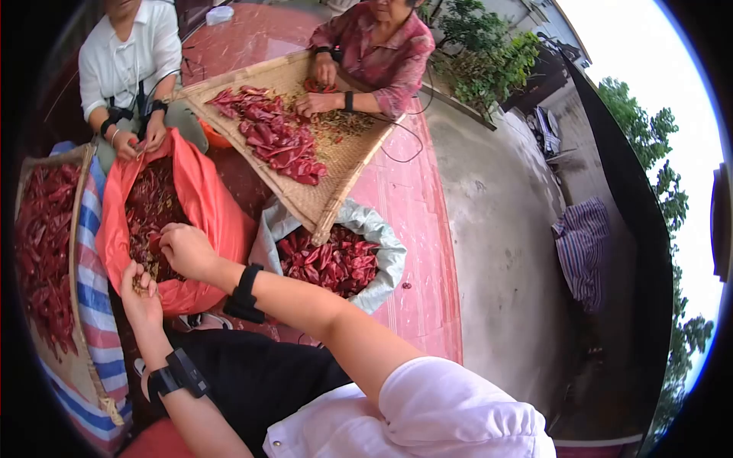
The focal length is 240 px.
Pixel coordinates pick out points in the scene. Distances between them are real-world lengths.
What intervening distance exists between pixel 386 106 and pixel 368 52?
26.5 cm

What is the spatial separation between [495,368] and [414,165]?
8.828 feet

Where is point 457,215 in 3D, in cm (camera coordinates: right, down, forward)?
(107.6, -8.9, 282.0)

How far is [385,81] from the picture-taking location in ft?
2.395

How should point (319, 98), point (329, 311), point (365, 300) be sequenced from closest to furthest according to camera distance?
point (329, 311) < point (319, 98) < point (365, 300)

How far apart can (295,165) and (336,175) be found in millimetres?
117

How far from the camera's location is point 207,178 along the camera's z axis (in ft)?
1.510

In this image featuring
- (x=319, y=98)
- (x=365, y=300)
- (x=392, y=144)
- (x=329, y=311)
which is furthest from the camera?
(x=392, y=144)

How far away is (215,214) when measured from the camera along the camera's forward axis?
44.7 centimetres

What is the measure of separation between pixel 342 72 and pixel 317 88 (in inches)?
4.48

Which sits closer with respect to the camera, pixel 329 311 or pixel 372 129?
pixel 329 311

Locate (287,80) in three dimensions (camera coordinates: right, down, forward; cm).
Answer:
(-30.3, -51.0, 69.3)

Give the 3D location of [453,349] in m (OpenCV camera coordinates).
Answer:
(0.709, 1.107, 1.753)

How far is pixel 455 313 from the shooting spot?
199.8 centimetres

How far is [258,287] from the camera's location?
28.4 cm

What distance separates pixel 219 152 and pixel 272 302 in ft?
3.042

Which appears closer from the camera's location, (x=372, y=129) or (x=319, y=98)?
(x=319, y=98)

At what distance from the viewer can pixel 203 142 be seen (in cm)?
64.7

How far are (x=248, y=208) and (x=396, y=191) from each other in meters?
0.937

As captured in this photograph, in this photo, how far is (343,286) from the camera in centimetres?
75.3

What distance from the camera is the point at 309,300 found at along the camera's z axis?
0.285 metres

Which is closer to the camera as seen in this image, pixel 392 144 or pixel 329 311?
pixel 329 311

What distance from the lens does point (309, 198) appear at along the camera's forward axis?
0.537 m
